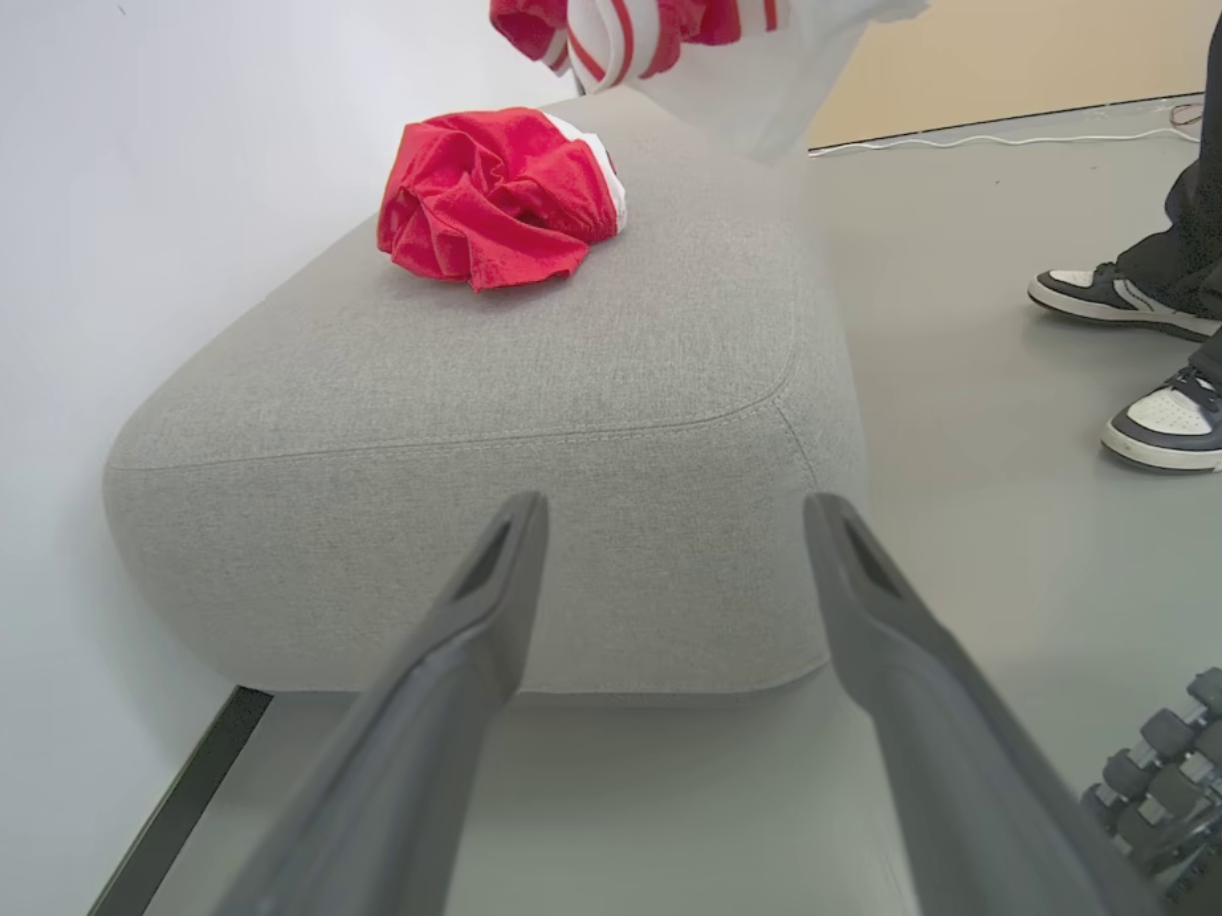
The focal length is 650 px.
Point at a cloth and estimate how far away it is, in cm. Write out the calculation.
Location: (504, 198)
Edge pixels: (382, 207), (623, 190)
Span in pixels = √((623 − 382)² + (207 − 190)²) = 242 px
Physical span ≈ 17.0 cm
Distance from the camera = focal length × physical span ÷ span in pixels = 650 × 17.0 ÷ 242 = 45.7 cm
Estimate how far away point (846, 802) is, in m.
0.48
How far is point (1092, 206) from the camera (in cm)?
122.9
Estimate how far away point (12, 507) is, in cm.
42.7
